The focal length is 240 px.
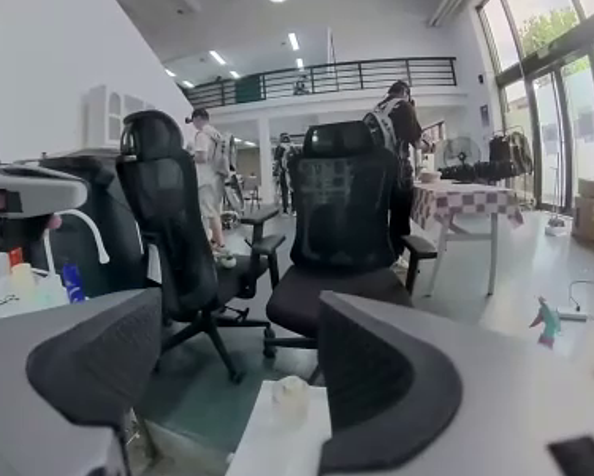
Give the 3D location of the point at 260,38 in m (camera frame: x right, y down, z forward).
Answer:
(-0.756, -5.544, 5.224)

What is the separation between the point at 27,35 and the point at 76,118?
0.973 m

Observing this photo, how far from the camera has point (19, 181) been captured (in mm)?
110

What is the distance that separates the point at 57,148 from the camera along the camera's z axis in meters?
1.427

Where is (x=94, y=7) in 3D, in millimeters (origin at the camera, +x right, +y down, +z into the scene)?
(-2209, -2556, 1238)

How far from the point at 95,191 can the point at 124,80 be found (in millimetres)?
2461

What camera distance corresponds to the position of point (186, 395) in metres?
0.923

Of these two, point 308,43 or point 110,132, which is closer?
point 110,132

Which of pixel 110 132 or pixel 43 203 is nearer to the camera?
pixel 43 203

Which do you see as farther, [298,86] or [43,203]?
[298,86]

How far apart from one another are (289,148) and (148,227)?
3.881 metres

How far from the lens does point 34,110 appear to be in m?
1.065

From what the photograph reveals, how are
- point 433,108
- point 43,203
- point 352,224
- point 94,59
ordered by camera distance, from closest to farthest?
point 43,203 < point 352,224 < point 94,59 < point 433,108

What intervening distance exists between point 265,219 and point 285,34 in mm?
6928

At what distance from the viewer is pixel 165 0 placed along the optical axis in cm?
394.7

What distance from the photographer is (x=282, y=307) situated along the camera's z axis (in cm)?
85.7

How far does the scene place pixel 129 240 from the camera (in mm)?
1054

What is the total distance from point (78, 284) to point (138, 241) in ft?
2.066

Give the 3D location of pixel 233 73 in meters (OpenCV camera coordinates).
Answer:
(-1.744, -4.936, 5.942)

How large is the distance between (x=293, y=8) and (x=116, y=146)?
6.479 metres

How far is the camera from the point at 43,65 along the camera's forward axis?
0.988 metres

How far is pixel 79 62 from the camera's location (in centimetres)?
135.8

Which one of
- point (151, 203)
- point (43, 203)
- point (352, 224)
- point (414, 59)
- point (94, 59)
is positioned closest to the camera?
point (43, 203)
